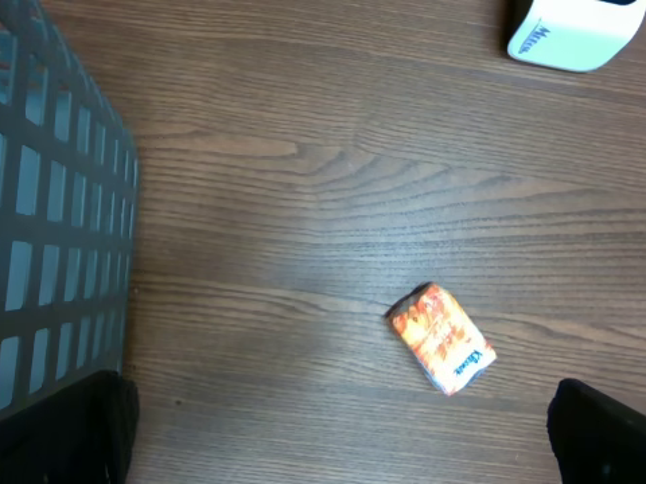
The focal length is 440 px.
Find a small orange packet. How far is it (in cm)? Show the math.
Position in the image: (442, 335)
Endpoints: (409, 296), (473, 379)
Span in the image = √((473 - 409)² + (379 - 296)²) = 105 px
True span ≈ 8.2 cm
Depth = focal length × true span / span in the image = 440 × 8.2 / 105 = 34.4 cm
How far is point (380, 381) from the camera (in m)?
0.36
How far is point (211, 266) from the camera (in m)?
0.35
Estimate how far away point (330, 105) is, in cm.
37.2
